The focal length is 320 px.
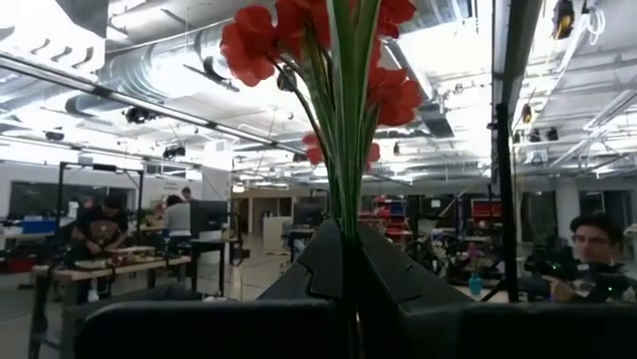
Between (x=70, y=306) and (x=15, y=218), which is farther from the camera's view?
(x=15, y=218)

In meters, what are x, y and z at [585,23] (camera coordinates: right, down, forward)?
(2.246, -1.342, 2.701)

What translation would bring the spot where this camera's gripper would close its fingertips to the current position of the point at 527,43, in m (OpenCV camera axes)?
(1.210, -0.838, 1.774)

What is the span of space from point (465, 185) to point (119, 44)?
4.824 meters

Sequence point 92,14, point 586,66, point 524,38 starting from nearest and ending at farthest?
point 524,38 → point 92,14 → point 586,66

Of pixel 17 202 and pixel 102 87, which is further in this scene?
pixel 17 202

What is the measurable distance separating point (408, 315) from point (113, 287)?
392.9cm

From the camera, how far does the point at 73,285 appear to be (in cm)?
286.1

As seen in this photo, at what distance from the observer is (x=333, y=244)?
0.280 ft

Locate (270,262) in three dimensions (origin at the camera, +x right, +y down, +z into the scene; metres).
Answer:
(-0.872, 1.394, 5.588)

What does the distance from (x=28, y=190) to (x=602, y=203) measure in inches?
317.67

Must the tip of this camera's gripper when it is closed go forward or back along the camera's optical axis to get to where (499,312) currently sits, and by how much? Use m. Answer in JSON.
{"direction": "back", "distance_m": 0.074}

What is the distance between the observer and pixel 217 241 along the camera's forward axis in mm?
4359

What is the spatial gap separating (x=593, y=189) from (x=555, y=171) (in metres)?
0.511

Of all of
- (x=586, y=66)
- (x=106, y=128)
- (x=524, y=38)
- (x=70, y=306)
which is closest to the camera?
(x=524, y=38)

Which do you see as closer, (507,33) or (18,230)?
(507,33)

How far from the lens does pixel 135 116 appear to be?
450.5 centimetres

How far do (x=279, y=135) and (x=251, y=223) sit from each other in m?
1.586

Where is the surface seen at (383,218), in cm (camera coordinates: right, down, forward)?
(101.4, 58.8, 518.2)

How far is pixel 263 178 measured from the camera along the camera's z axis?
220.38 inches

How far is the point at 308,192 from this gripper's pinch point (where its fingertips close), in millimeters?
5656

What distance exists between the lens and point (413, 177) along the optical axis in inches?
206.27

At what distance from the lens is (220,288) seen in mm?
4452

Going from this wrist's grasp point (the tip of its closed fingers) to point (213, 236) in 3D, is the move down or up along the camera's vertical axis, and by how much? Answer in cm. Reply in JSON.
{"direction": "down", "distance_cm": 71.8}

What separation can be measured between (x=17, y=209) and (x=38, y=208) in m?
0.222

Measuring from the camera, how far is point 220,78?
125.48 inches

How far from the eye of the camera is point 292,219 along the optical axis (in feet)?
18.484
